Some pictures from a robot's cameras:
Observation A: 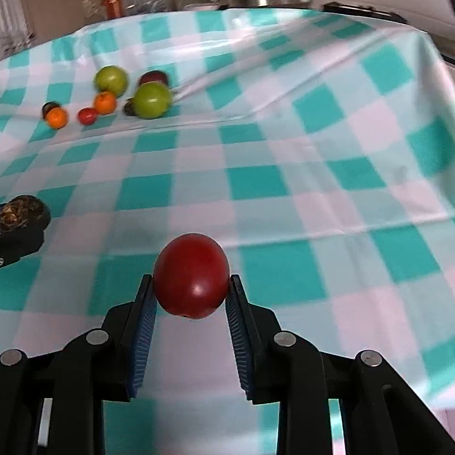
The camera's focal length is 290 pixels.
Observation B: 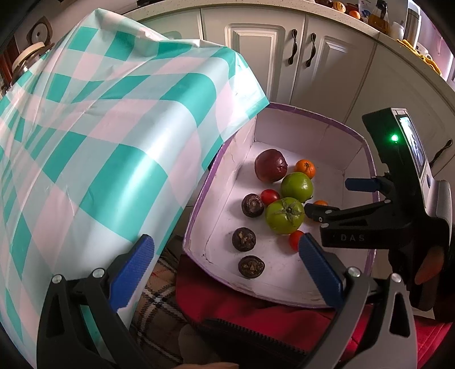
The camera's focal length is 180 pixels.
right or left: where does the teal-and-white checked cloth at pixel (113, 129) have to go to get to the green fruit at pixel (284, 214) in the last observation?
Right.

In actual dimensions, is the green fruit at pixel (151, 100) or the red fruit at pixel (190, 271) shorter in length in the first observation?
The red fruit.

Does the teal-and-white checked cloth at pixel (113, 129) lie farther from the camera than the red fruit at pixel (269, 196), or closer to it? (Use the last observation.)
Closer.

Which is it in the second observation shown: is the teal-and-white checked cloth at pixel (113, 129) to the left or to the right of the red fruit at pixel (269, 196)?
Left.

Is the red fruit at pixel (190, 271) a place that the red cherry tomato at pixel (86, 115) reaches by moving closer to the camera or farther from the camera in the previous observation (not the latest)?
Closer.

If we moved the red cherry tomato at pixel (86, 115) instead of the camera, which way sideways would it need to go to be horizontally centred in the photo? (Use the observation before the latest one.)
Right.

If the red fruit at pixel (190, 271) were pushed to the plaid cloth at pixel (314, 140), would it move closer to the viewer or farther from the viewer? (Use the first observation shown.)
Farther.

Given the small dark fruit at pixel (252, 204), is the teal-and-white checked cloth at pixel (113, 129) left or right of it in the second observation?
Left.

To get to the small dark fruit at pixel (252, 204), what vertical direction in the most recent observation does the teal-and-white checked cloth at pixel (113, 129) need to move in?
Down.

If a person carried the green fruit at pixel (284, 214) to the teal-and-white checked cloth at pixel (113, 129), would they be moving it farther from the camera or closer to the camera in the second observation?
Closer.

